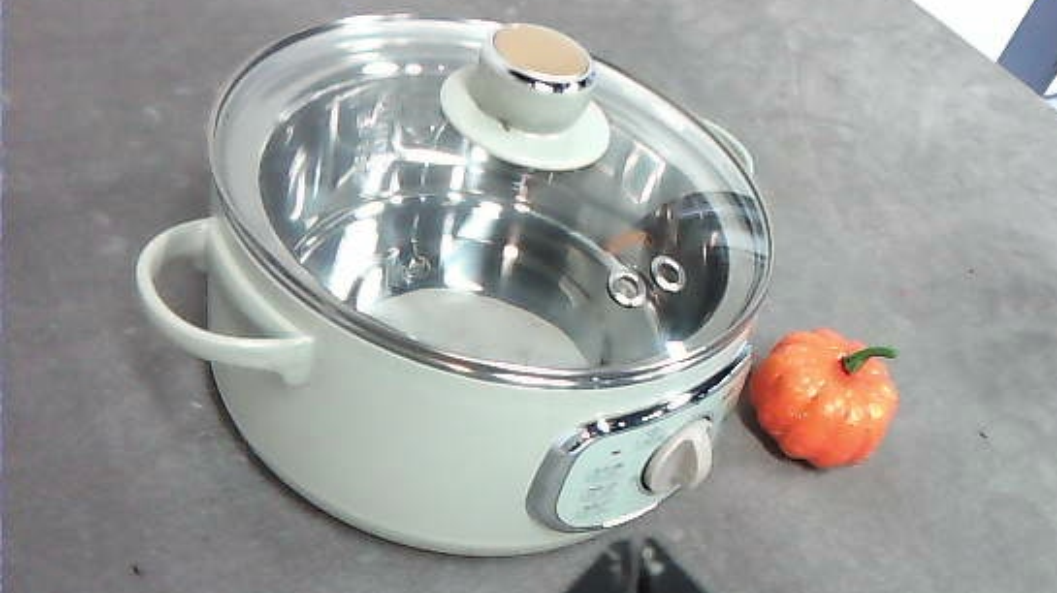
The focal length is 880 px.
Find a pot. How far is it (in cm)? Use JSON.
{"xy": [454, 409], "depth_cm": 31.1}
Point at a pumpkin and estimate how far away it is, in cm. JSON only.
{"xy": [823, 398], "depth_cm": 47.9}
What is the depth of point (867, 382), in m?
0.491
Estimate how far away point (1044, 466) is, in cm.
57.2
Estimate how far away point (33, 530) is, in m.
0.357
